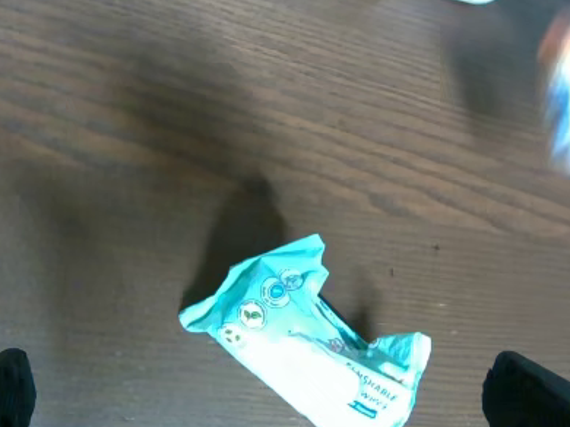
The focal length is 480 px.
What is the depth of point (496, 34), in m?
0.373
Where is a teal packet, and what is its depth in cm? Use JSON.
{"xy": [345, 379], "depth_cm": 21.1}
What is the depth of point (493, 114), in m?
0.347
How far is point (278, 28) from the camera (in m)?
0.308
